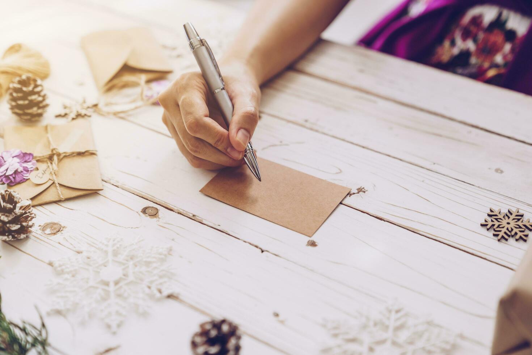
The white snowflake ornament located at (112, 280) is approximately 8 cm in width.
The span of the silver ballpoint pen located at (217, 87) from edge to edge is 1 cm.
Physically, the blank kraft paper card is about 10 cm in length.
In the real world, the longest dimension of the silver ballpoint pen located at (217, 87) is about 13 cm.
